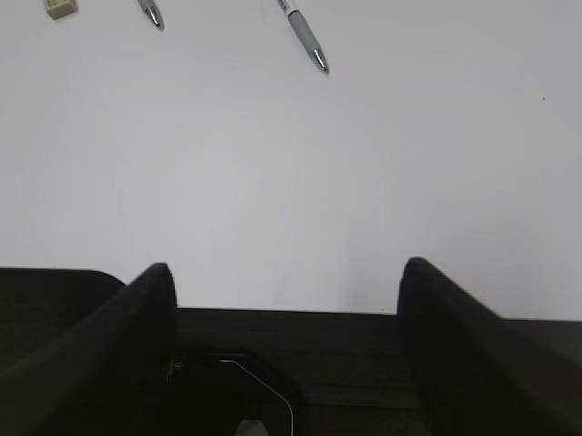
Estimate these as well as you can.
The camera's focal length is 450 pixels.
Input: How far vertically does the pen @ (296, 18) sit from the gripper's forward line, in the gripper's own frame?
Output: 58 mm up
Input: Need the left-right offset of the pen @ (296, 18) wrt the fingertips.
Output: 12 mm to the right
